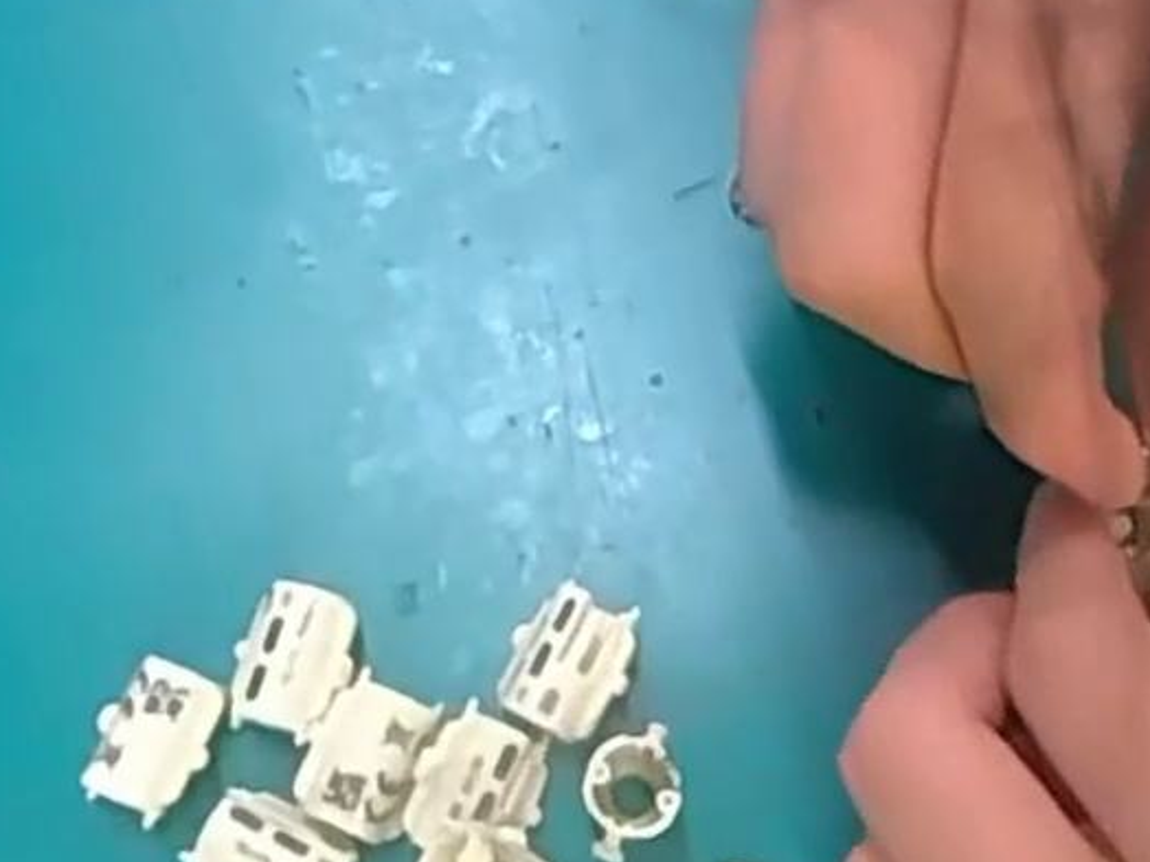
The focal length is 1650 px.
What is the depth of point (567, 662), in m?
0.25
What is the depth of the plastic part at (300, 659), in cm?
25.8
